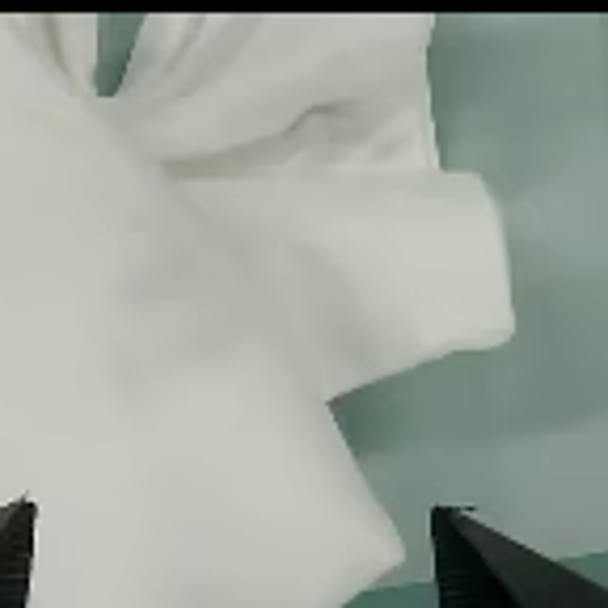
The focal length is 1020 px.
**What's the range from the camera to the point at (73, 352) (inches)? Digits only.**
10.4

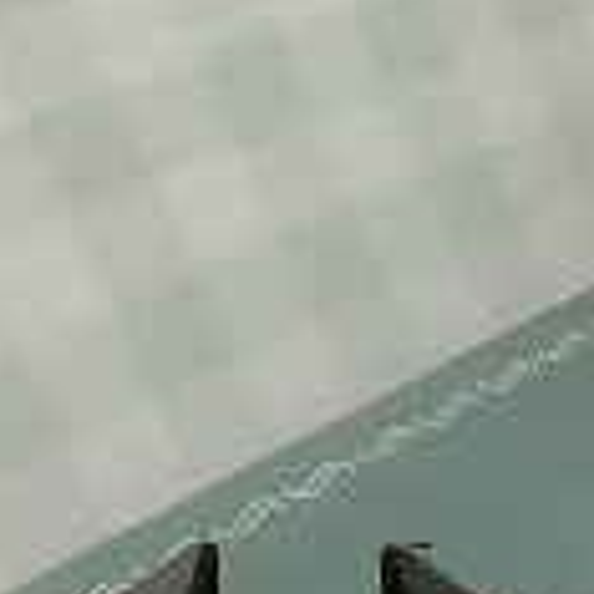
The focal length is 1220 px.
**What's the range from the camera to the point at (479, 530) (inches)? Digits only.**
20.0

